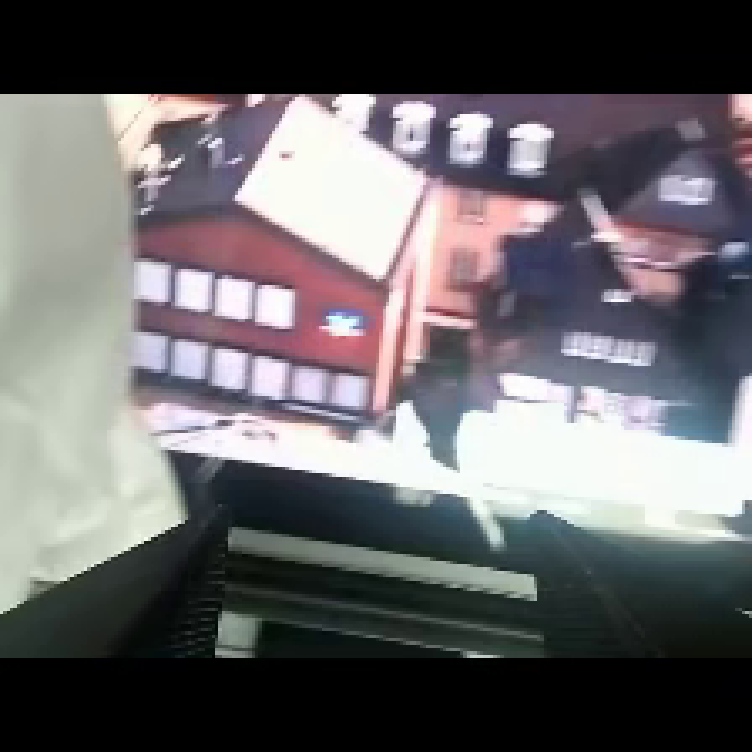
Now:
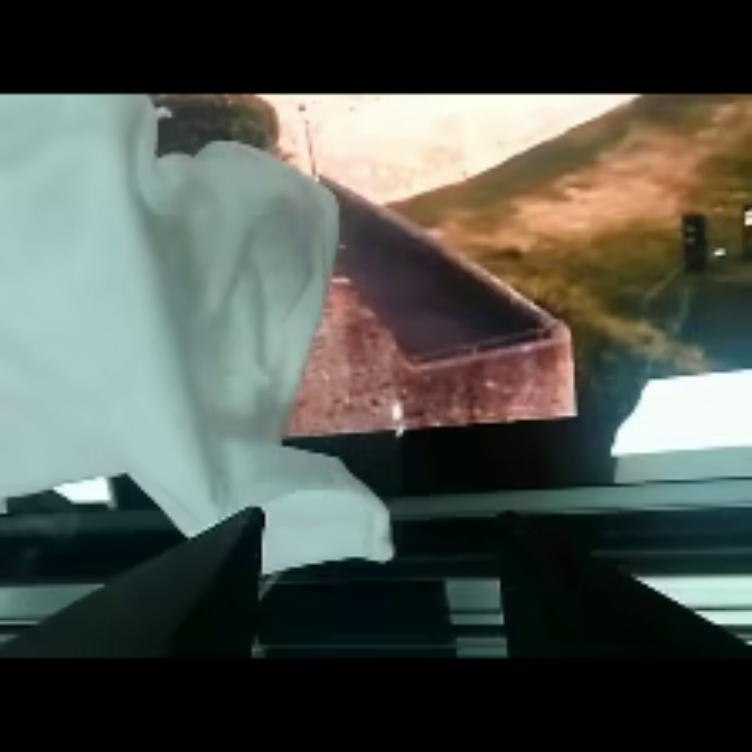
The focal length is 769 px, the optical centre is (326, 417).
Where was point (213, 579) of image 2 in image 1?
on the gripper
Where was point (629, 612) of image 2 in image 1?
on the gripper
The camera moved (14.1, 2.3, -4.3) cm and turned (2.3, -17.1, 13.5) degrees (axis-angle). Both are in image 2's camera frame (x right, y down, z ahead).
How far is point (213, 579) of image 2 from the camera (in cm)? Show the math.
Match in image 1: it moves with the camera, so can't triangulate
Depth ≈ 12.9 cm
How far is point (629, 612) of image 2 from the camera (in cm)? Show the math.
Match in image 1: it moves with the camera, so can't triangulate
Depth ≈ 11.2 cm
